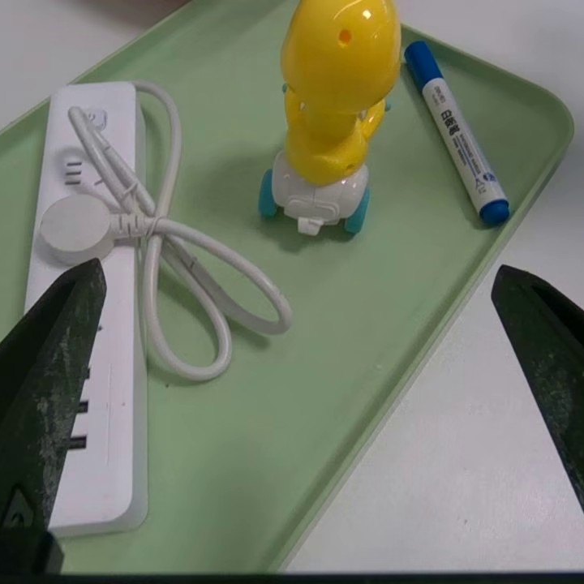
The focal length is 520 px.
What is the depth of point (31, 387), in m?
0.080
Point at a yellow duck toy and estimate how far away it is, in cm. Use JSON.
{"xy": [341, 47], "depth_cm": 19.8}
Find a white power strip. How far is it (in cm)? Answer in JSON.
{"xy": [104, 493], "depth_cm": 18.8}
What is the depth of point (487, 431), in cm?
23.4
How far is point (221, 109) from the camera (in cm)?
33.1
